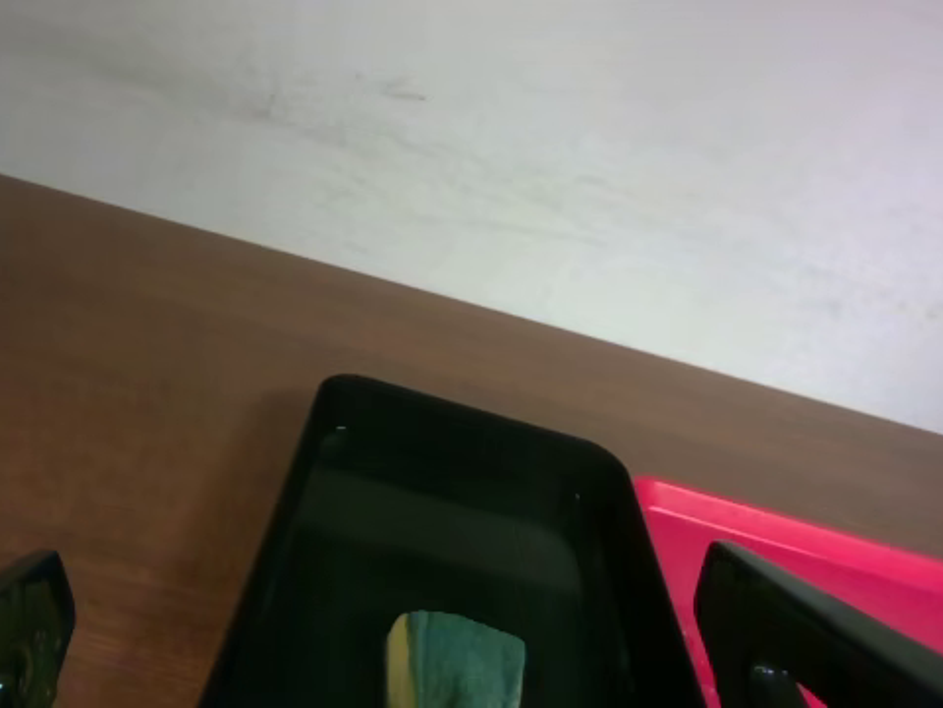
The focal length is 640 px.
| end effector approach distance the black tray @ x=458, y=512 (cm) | 22.0 |
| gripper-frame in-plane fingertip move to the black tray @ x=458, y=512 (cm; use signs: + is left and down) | [-4.1, 17.1] |
